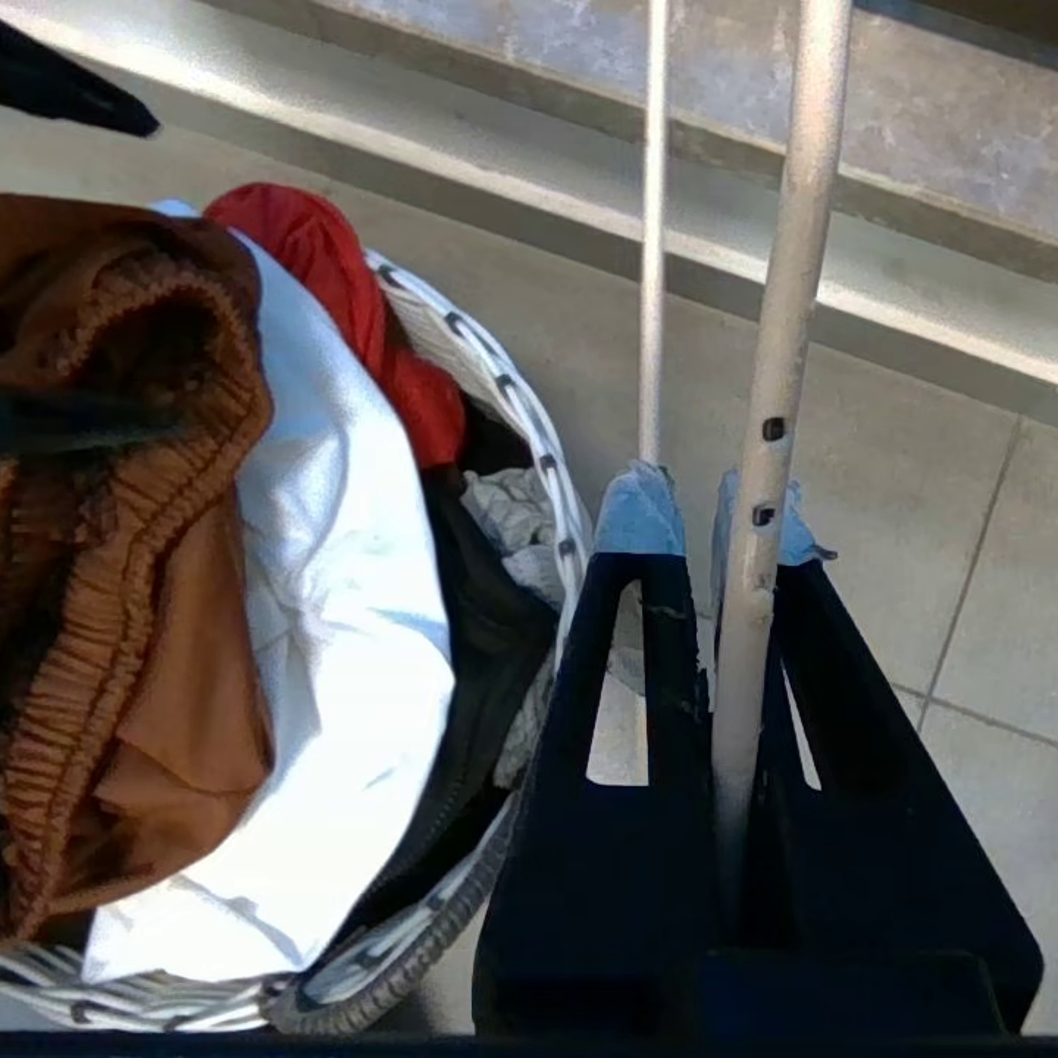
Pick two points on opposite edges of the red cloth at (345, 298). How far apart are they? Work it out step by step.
Physical span ≈ 15.4 cm
Edges: (246, 183), (467, 440)
Span in pixels = √((467 − 246)² + (440 − 183)²) = 339 px
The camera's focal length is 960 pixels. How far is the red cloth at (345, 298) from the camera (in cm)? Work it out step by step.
Distance from the camera = focal length × physical span / span in pixels = 960 × 15.4 / 339 = 43.6 cm
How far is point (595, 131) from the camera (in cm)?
59.1
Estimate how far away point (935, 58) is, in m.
0.489
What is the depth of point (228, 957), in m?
0.398
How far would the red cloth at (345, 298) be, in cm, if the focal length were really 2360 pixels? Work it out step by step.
Distance from the camera = focal length × physical span / span in pixels = 2360 × 15.4 / 339 = 107.2 cm
